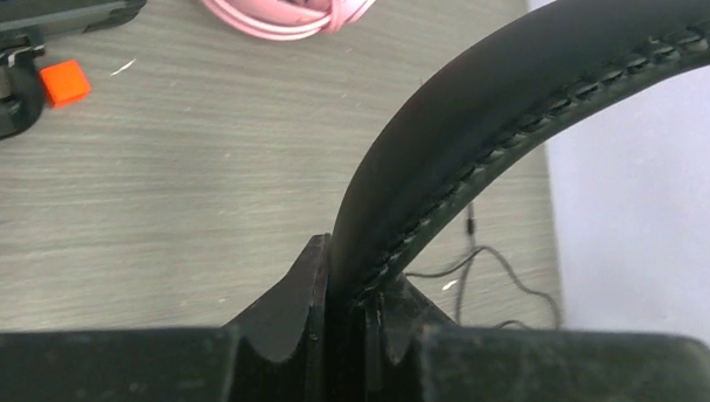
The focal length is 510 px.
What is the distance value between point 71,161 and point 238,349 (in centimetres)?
40.3

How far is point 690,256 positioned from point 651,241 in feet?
0.179

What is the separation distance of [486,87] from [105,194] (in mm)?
383

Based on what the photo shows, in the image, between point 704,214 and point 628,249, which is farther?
point 628,249

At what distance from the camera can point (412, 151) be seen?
3.35 inches

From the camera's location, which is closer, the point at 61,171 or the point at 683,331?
the point at 61,171

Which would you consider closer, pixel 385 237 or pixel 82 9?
pixel 385 237

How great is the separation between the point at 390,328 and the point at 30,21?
0.358 meters

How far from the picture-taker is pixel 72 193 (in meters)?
0.381

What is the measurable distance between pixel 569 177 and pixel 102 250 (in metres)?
0.719

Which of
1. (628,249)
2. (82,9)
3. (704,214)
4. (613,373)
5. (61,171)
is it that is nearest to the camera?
(613,373)

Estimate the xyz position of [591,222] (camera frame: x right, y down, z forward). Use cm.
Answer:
(38.3, 3.5, 81.6)

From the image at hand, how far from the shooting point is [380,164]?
0.092 m

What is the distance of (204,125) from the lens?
17.97 inches

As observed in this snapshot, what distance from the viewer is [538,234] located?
0.802m

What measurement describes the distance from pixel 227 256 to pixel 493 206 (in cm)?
42.1

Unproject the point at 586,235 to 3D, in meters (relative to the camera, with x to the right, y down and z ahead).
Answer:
(0.377, 0.056, 0.820)

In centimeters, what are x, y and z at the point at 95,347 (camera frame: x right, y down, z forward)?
(-1.7, 1.0, 3.4)

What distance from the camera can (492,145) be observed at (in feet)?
0.255

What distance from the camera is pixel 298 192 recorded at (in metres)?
0.516

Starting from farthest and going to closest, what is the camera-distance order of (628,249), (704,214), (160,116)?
1. (628,249)
2. (704,214)
3. (160,116)

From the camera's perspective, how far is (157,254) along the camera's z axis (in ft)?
1.368

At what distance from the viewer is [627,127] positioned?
2.534 feet
